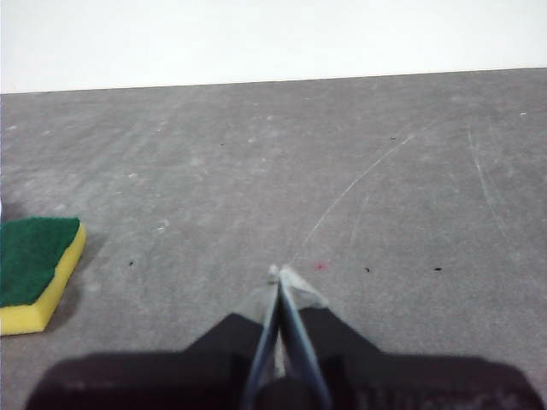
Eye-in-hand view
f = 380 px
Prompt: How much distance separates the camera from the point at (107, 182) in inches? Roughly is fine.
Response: 18 inches

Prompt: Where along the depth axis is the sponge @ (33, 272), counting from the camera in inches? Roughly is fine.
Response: 11 inches

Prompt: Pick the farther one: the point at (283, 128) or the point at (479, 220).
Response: the point at (283, 128)

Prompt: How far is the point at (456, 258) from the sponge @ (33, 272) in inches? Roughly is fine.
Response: 12 inches

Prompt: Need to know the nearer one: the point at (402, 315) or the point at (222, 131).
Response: the point at (402, 315)

